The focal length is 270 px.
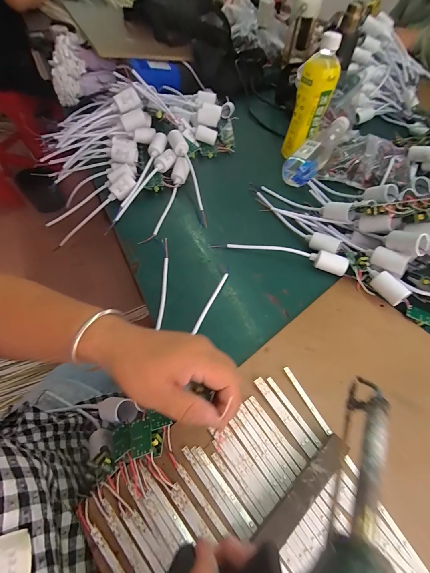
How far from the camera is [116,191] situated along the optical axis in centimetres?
47.0

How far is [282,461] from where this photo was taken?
0.871 ft

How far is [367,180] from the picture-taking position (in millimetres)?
521

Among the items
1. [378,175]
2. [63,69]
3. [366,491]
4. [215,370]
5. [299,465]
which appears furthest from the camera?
[63,69]

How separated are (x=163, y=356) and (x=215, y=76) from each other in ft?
2.463

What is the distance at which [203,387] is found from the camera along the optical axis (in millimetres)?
221

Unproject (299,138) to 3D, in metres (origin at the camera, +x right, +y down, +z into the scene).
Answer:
(0.171, -0.301, 0.540)

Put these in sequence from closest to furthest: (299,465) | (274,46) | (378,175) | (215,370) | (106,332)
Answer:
(215,370) → (106,332) → (299,465) → (378,175) → (274,46)

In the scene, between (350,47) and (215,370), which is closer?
(215,370)

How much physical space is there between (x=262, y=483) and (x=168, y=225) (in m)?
0.371

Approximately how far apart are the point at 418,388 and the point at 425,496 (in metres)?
0.109

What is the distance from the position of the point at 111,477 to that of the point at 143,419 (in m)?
0.056

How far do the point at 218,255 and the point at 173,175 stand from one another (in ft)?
0.646

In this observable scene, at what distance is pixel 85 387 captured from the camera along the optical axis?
0.427m

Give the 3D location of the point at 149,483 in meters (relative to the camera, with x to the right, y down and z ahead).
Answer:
(-0.062, 0.188, 0.253)

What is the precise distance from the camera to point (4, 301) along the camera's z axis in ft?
0.805

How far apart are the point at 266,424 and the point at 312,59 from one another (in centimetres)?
56.6

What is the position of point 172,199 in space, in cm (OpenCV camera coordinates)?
(-7.8, -16.0, 48.8)

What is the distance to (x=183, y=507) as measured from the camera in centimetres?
24.2

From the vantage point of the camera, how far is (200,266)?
406 millimetres

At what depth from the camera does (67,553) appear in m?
0.224

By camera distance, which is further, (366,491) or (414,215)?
(414,215)

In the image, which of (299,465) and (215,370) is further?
(299,465)
